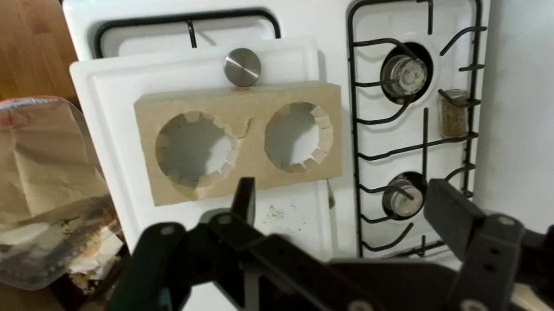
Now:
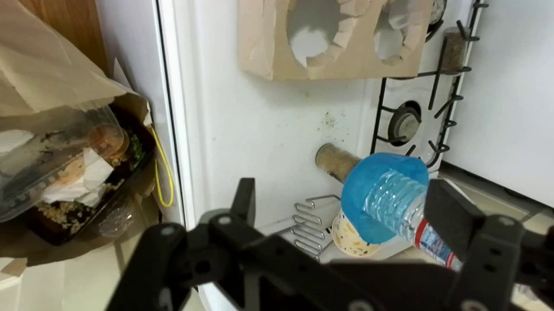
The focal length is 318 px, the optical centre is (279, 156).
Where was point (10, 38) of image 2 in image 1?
[43, 149]
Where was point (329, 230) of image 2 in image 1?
out of view
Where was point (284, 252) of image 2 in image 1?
on the gripper
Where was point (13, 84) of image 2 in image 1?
[24, 193]
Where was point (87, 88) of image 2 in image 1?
[82, 188]
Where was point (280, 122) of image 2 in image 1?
hidden
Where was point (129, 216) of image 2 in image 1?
hidden
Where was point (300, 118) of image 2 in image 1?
hidden
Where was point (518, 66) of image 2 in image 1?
[540, 129]
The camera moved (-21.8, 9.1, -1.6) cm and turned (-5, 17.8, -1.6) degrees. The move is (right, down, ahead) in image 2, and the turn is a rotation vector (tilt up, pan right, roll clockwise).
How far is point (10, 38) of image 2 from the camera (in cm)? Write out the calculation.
Match in image 1: (43, 149)
Lens distortion: small
Corrected for the turn = (43, 149) rotated by (5, -17.8, 1.6) degrees = (-167, 102)
Parallax in x = -167 - 10 = -177 px
Pixels from centre = -167 - 279 = -446 px
Depth = (focal length * move right - pixels from centre * move ahead) / parallax = (318 * (-21.8) - (-446) * (-1.6)) / (-177) = (-6932.4 - 713.6) / (-177) = -7646 / (-177) = 43.2 cm
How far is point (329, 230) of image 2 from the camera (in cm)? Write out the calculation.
Match in image 1: out of view, so can't triangulate
Depth by eye ~ 54.7 cm
